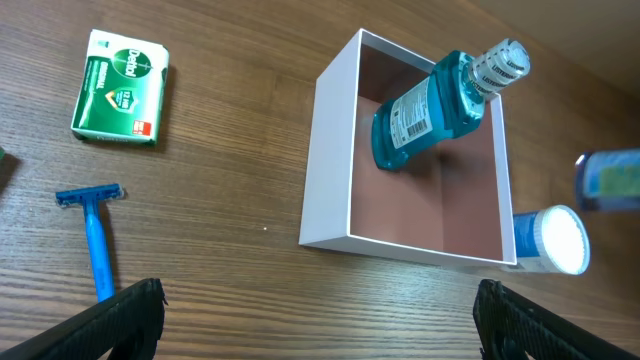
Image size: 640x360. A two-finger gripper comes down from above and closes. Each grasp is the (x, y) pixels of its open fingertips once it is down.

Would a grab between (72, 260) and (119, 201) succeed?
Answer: No

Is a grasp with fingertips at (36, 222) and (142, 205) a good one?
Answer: Yes

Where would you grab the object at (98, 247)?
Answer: [[72, 246], [123, 235]]

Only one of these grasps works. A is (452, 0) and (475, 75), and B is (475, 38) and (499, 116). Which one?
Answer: B

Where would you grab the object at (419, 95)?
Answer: [[463, 41], [494, 113]]

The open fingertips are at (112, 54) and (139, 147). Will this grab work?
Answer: No

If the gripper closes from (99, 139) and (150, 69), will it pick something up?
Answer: No

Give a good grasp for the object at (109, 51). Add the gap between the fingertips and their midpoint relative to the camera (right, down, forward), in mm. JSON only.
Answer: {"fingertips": [[69, 86], [176, 107]], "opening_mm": 79, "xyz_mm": [-163, -70, 271]}

